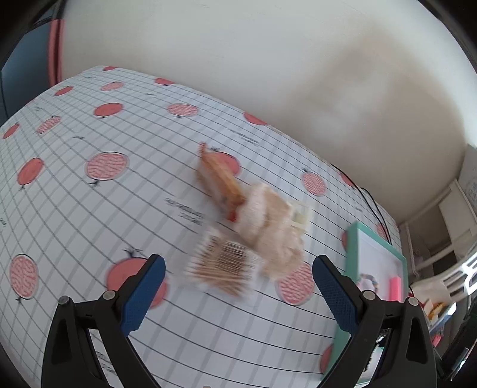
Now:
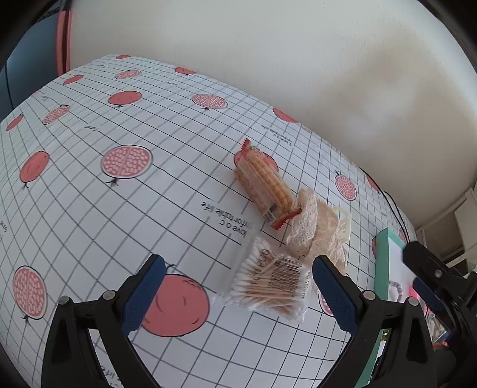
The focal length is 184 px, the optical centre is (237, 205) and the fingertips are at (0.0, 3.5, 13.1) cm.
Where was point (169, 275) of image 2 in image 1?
[134, 258]
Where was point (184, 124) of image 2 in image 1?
[158, 132]
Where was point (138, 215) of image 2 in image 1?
[114, 210]
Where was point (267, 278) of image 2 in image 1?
[215, 262]
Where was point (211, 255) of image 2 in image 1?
[170, 242]
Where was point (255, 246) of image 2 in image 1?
[207, 234]
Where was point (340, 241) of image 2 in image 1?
[293, 230]
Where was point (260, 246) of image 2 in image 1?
[210, 234]
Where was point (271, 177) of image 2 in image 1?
[222, 173]
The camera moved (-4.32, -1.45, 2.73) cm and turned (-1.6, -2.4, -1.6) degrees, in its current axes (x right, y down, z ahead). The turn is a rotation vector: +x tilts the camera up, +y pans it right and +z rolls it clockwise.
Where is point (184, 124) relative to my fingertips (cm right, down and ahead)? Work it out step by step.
Match in image 1: (158, 132)
Lens distortion: too large to triangulate
Depth by eye: about 26.4 cm
Right of the camera: about -8.4 cm
Down from the camera: about -12.9 cm
From the fingertips = (right, down, depth) - fingertips = (-8.4, -12.9, 26.4) - (0.0, 3.5, 13.1) = (-8.4, -16.4, 13.3) cm
Between the fingers? no
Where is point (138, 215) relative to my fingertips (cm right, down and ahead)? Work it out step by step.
Match in image 1: (114, 210)
Lens distortion: too large to triangulate
Depth by eye: about 17.2 cm
Right of the camera: about -10.4 cm
Down from the camera: about 1.0 cm
From the fingertips = (right, down, depth) - fingertips = (-10.4, 1.0, 17.2) - (0.0, 3.5, 13.1) = (-10.4, -2.5, 4.1) cm
Between the fingers? no
